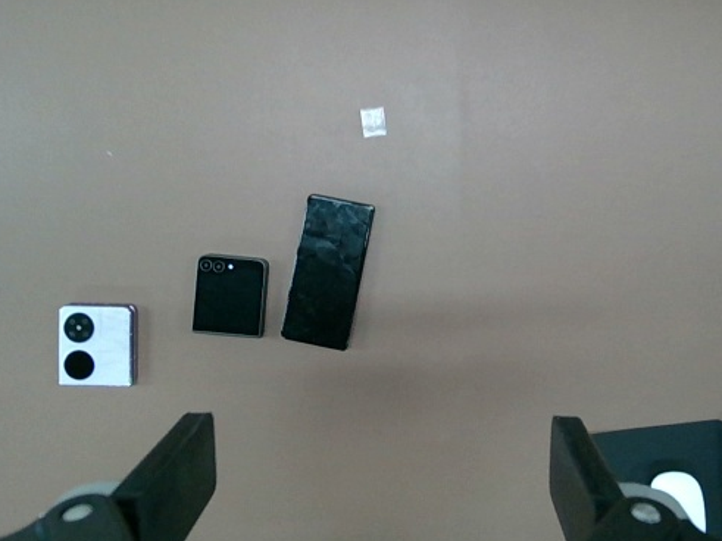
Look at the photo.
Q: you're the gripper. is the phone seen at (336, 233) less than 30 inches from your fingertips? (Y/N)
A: Y
